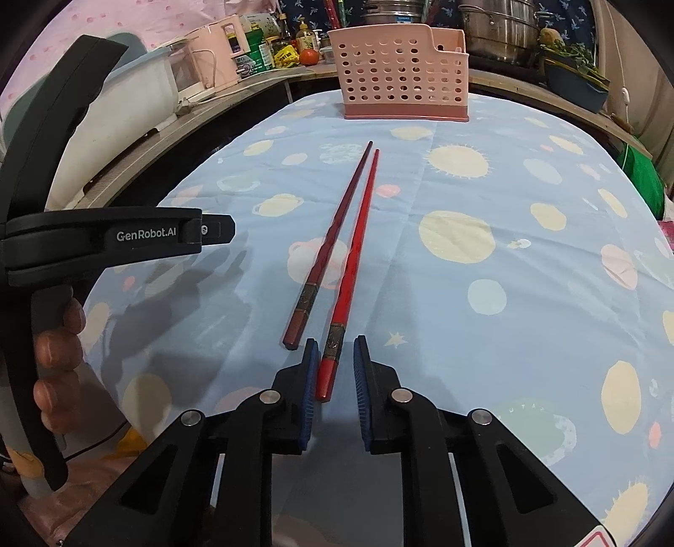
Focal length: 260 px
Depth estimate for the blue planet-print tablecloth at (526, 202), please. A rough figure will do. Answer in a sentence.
From the viewpoint of this photo, the blue planet-print tablecloth at (526, 202) is 7 in away.
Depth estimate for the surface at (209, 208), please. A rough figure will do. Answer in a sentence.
From the viewpoint of this photo, the surface at (209, 208) is 9 in away.
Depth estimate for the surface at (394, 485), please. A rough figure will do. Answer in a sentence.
From the viewpoint of this photo, the surface at (394, 485) is 3 in away.
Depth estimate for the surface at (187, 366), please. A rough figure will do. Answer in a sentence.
From the viewpoint of this photo, the surface at (187, 366) is 5 in away.
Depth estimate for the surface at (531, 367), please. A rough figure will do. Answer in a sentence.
From the viewpoint of this photo, the surface at (531, 367) is 4 in away.
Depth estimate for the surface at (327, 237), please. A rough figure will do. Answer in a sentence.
From the viewpoint of this photo, the surface at (327, 237) is 7 in away.
